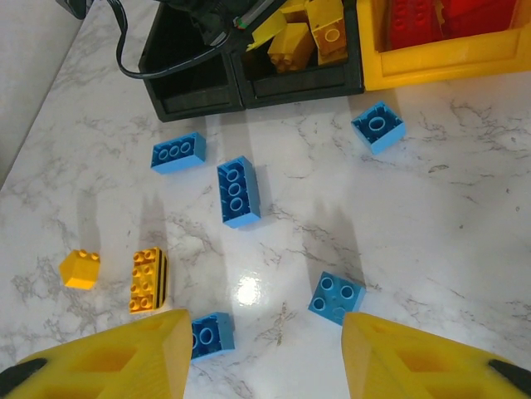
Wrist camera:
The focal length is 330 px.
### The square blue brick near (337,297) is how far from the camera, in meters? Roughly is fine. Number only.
0.24

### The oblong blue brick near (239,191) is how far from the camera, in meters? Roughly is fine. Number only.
0.31

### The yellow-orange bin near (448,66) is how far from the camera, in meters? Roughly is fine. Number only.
0.25

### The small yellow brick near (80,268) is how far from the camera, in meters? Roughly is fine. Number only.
0.37

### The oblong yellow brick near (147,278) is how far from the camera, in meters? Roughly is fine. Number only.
0.33

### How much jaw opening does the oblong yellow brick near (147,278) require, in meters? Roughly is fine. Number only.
0.04

